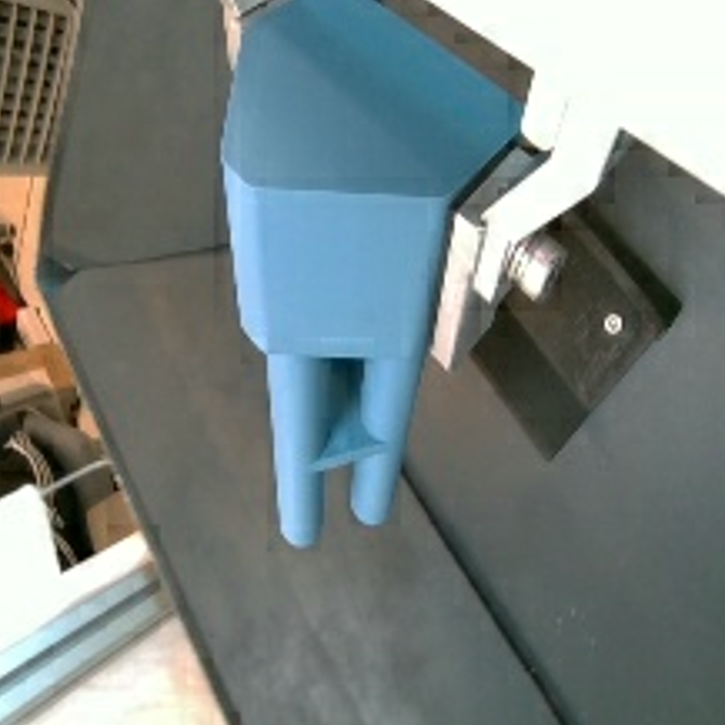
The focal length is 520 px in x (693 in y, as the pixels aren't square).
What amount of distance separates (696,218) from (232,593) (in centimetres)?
39.9

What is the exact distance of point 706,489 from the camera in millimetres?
340

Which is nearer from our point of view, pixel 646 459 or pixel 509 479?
pixel 646 459

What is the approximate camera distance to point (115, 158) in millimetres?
479

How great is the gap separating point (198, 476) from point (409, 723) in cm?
23.6

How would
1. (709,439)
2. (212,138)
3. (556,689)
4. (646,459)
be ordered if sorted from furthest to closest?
(212,138) → (556,689) → (646,459) → (709,439)

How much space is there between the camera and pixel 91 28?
0.418 meters

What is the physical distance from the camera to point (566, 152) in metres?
0.087

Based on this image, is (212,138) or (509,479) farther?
(212,138)

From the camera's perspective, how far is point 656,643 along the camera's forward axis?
371mm

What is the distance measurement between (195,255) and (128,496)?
19.2 centimetres

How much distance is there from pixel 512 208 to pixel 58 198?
52.3 cm

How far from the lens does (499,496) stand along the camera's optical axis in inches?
16.67

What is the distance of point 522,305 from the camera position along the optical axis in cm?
38.2

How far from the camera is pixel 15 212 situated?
275.9cm

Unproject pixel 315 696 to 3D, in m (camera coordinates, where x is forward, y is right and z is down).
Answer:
(0.422, -0.038, 0.201)

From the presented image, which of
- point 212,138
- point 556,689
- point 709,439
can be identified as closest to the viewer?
point 709,439

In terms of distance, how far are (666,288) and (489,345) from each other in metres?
0.113

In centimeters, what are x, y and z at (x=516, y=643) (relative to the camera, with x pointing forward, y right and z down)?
(43.4, 12.5, 17.1)

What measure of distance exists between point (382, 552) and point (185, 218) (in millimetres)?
308

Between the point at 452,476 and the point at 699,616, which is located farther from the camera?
the point at 452,476

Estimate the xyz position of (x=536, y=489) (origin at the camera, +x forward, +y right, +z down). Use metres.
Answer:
(0.405, 0.132, 0.072)

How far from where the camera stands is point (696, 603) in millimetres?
353
